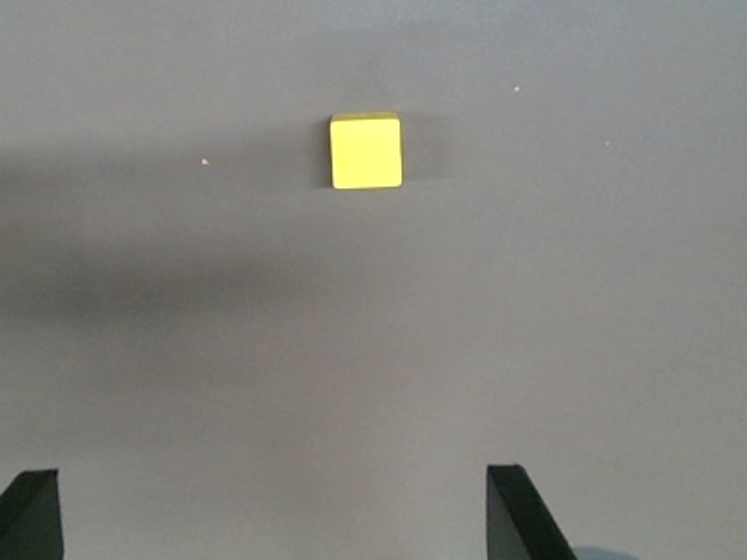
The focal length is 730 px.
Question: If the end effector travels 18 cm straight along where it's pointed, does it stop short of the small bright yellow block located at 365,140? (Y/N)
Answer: Y

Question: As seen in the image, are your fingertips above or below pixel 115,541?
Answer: The fingertips appear above pixel 115,541 in the image.

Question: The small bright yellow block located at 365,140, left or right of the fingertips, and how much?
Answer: For the small bright yellow block located at 365,140: 4.5 cm to the right.

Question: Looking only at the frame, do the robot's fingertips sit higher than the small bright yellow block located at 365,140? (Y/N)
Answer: N.

